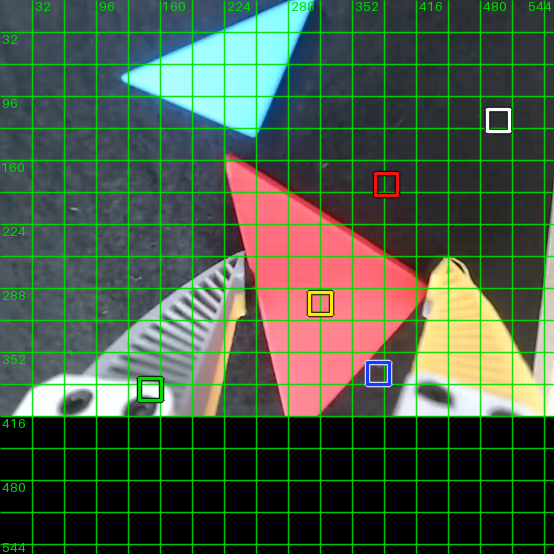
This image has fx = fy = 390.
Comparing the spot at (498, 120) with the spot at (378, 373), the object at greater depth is the spot at (378, 373).
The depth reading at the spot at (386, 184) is 4.1 inches.
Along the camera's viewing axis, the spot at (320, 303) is 4.4 inches out.
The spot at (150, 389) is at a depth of 2.8 inches.
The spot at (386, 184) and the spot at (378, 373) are 2.5 inches apart.
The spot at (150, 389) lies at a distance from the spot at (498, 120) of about 3.8 inches.
